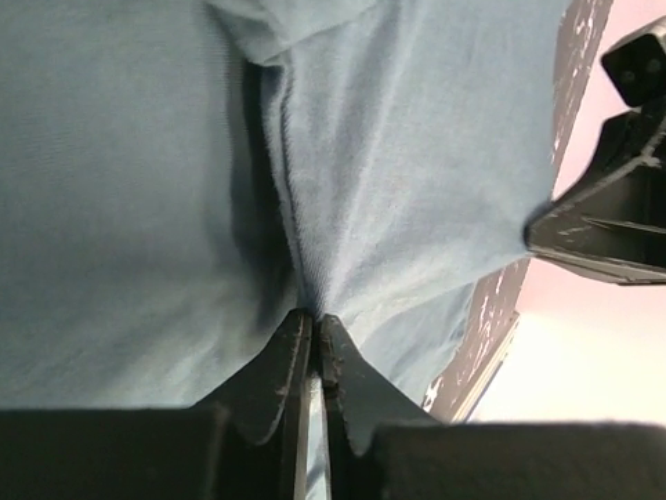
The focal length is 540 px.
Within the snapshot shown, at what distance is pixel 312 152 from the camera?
0.486 ft

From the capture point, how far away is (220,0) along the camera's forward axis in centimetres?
11.0

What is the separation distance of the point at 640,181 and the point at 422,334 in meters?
0.151

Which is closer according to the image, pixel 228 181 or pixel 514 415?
pixel 228 181

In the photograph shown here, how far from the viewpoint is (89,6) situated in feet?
0.288

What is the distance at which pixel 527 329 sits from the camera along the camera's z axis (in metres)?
0.736

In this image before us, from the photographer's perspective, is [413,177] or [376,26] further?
[413,177]

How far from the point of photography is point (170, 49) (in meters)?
0.105

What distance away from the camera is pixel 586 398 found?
2.402 ft

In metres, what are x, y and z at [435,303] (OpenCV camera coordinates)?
(0.062, 0.032, 0.328)

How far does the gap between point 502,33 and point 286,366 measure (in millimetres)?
192

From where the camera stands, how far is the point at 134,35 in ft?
0.318

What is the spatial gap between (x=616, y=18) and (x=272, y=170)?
48.0 cm

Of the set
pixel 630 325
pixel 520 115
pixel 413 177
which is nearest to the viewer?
pixel 413 177

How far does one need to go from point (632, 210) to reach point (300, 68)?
0.779 ft

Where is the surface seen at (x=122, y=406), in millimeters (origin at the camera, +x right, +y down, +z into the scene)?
(-53, 40, 134)

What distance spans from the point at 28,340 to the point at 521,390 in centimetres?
79.3

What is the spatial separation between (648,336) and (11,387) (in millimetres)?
688

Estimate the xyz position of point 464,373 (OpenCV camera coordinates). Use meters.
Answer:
(0.131, 0.123, 0.537)

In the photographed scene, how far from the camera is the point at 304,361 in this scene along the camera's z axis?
101mm

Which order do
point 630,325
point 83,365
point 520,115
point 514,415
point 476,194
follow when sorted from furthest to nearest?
point 514,415 → point 630,325 → point 520,115 → point 476,194 → point 83,365

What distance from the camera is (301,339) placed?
0.117m

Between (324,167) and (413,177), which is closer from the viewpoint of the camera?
(324,167)
